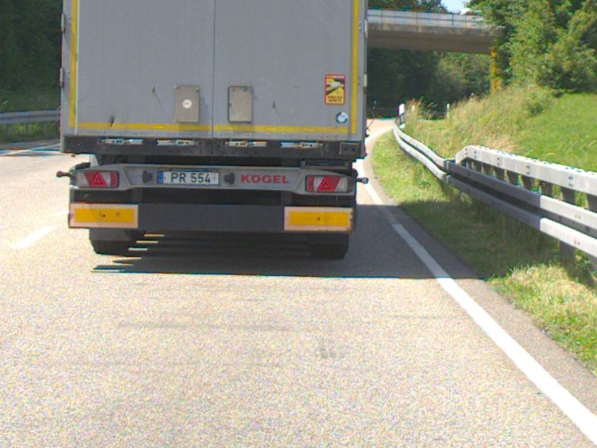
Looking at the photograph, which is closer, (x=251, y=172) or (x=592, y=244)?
(x=592, y=244)

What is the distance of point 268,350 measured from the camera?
57.9 ft

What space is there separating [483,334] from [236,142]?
4.27m

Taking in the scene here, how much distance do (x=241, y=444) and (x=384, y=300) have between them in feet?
31.0

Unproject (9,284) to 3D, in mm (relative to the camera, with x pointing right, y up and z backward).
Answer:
(-2364, -495, -22948)

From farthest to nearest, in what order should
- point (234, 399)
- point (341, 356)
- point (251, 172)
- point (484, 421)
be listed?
1. point (251, 172)
2. point (341, 356)
3. point (234, 399)
4. point (484, 421)

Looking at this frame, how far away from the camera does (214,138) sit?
22799 mm

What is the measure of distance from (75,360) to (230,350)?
1252mm

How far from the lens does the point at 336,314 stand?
68.0 feet

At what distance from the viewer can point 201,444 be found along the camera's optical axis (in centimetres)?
1286

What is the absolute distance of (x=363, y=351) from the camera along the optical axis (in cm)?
1775

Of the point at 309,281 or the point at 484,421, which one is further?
the point at 309,281

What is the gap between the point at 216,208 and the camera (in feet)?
79.0

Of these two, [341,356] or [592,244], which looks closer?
[341,356]

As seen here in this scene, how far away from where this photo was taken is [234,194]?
2306 cm

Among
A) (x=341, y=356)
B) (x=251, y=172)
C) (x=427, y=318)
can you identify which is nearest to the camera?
(x=341, y=356)

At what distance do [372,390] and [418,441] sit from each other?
229 cm

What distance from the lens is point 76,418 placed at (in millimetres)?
13827

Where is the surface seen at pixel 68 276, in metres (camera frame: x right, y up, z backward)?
(-1.99, -0.45, -24.24)

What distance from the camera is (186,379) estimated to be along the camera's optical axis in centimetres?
1587

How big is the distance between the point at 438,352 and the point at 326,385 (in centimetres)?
218

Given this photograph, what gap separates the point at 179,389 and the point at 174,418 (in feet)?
4.44

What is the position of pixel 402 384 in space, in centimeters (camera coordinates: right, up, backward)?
(58, -90, -1579)
